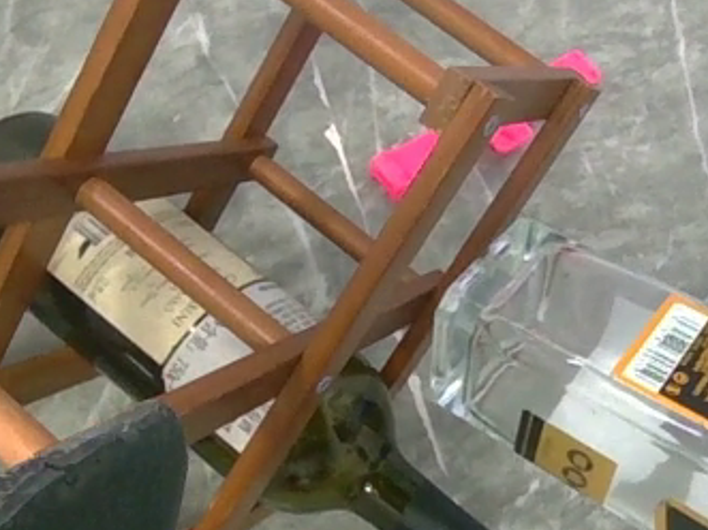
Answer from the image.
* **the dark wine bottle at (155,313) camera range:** 0.37 meters.
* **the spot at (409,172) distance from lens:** 0.53 meters.
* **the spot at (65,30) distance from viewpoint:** 0.58 meters.
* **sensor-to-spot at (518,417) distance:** 0.31 meters.
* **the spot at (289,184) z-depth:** 0.43 meters.
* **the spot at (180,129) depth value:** 0.55 meters.
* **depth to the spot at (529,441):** 0.31 meters.
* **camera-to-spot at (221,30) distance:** 0.58 meters.
